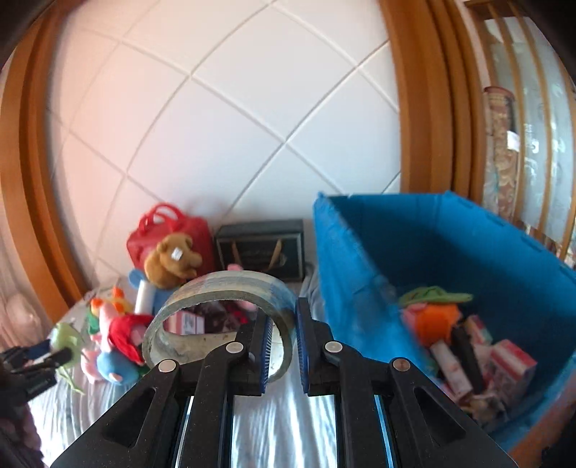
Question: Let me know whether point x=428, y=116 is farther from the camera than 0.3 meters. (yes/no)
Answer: yes

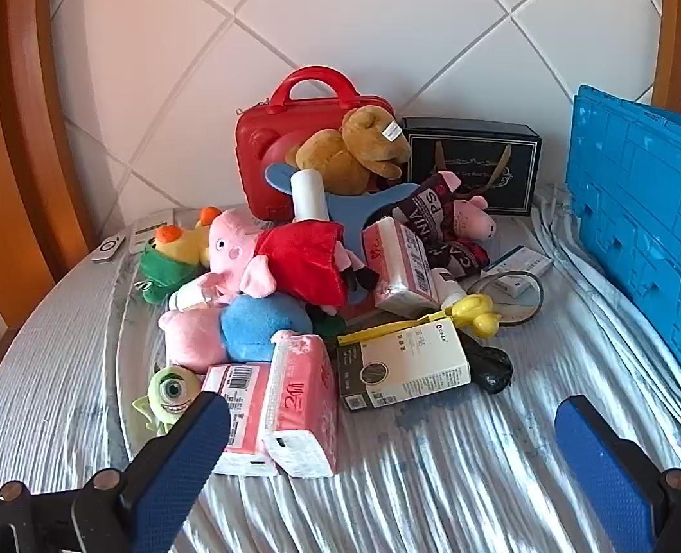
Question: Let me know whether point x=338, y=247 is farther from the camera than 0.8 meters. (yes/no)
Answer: no

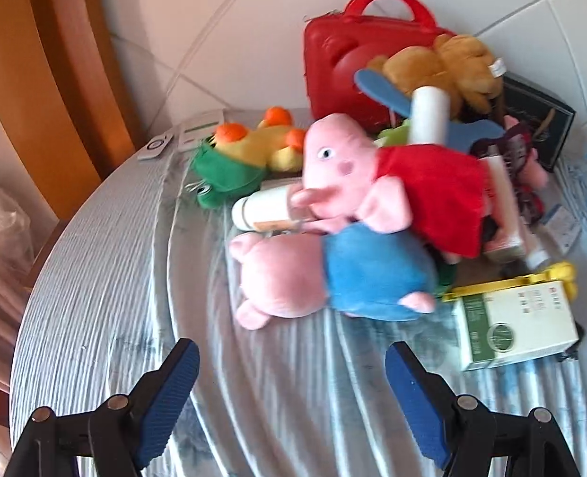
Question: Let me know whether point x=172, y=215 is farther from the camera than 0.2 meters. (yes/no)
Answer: yes

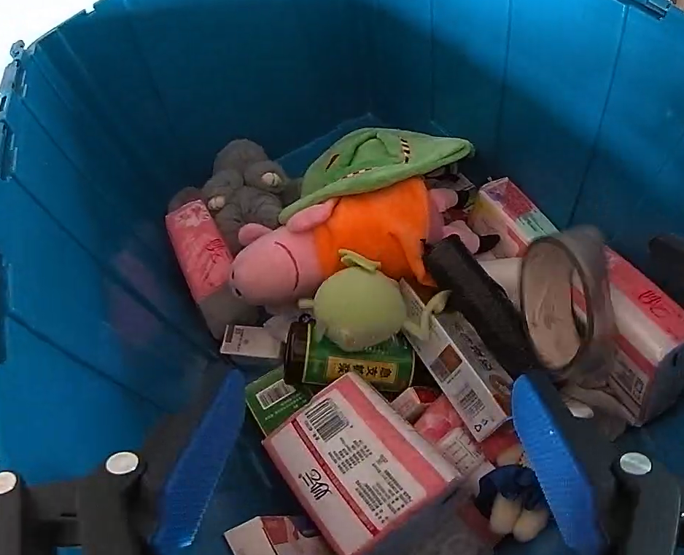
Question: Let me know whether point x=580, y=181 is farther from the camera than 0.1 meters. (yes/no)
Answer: yes

